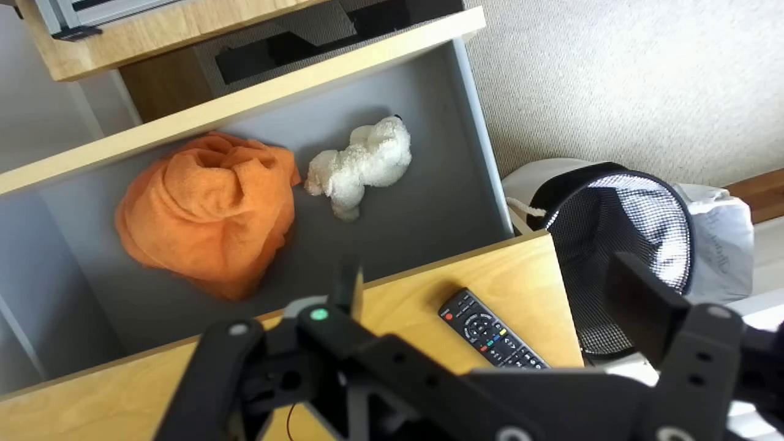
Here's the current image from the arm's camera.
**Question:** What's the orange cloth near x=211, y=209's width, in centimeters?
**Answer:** Close to 26.5 cm.

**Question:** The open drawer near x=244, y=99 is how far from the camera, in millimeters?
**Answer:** I'd say 560 mm.

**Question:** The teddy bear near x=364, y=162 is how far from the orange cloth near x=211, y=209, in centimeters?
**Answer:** Somewhere around 22.8 cm.

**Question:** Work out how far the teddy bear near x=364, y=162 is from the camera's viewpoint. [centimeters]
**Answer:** About 67.5 cm from the camera.

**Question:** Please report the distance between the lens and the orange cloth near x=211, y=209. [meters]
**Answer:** Somewhere near 0.639 m.

